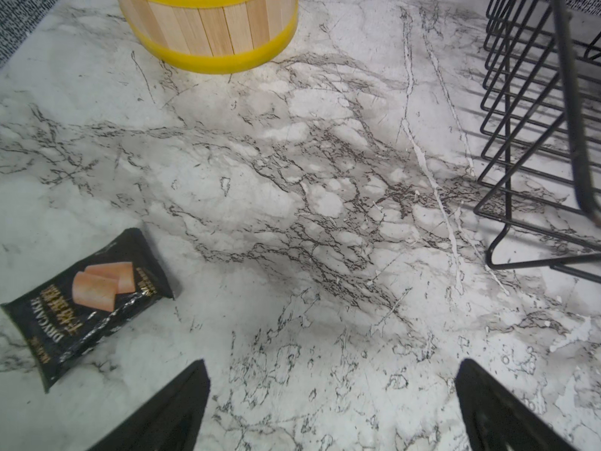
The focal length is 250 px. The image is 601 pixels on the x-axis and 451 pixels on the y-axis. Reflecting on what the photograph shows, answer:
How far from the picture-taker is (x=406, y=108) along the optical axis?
23.3 cm

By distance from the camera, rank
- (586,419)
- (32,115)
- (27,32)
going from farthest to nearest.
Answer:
(27,32)
(32,115)
(586,419)

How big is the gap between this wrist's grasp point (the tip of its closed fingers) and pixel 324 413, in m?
0.086

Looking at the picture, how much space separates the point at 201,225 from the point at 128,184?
6.4 cm

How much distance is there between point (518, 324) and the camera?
0.171m

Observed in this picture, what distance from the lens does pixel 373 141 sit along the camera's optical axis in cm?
22.1

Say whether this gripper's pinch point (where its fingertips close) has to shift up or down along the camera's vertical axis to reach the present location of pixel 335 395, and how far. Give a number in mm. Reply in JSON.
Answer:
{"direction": "down", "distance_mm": 51}

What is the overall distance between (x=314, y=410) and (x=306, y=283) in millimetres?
74

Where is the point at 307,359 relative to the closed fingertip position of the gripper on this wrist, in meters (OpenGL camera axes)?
(-0.005, -0.031, -0.072)

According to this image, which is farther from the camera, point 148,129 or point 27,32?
point 27,32

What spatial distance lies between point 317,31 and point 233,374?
30.0 cm

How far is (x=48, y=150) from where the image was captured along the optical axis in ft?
0.696

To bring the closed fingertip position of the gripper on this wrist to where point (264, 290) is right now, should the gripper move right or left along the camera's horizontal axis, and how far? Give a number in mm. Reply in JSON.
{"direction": "left", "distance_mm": 35}

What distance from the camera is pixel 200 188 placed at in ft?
0.670

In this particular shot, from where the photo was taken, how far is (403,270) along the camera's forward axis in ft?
0.606

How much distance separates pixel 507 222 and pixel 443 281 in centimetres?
6.2

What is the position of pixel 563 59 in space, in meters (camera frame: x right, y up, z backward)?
(0.115, 0.068, -0.099)

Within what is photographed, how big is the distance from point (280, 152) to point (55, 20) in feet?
0.767

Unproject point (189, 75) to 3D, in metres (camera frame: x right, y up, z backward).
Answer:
(-0.097, 0.125, -0.239)

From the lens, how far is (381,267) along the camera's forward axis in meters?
0.185

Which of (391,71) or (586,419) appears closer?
(586,419)

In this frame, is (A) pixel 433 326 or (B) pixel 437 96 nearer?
(A) pixel 433 326

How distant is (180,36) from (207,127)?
0.066 meters

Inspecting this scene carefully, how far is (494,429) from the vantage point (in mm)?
59

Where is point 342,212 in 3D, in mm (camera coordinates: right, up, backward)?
(35, 10, -199)

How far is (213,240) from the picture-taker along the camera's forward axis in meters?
0.191

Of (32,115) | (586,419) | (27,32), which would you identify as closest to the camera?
(586,419)
